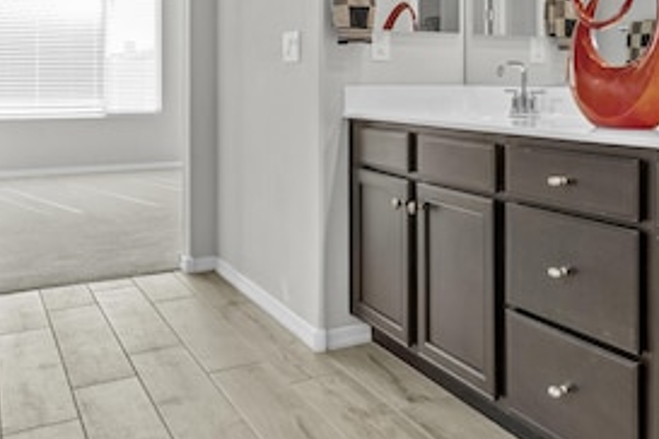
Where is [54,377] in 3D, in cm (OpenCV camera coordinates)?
(-86, 49, 287)

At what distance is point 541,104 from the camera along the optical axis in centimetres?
257

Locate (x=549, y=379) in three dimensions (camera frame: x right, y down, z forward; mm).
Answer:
(525, 380, 1878)

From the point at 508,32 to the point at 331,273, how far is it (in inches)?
43.3

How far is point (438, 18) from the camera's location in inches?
116

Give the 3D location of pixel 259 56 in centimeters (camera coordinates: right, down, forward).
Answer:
(-29, -71, 345)

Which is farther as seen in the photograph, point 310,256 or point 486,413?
point 310,256

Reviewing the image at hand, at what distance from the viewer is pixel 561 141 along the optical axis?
1748 mm

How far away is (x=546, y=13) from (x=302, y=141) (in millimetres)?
1029

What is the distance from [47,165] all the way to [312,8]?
20.7 ft

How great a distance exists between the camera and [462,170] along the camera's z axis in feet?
7.11

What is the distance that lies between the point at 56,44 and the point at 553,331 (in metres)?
7.59

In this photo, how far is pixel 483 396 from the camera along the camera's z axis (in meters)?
2.22

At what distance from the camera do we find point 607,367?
1.66m

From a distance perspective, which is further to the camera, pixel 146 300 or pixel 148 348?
pixel 146 300

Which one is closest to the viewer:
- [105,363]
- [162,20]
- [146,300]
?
[105,363]

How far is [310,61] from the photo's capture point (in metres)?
2.91

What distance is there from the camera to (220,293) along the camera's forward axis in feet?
12.4

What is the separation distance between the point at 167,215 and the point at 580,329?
14.6ft

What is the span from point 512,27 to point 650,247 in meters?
1.51

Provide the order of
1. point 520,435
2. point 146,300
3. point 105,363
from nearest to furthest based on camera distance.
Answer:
point 520,435, point 105,363, point 146,300

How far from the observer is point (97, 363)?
297cm

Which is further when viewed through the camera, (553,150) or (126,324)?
(126,324)
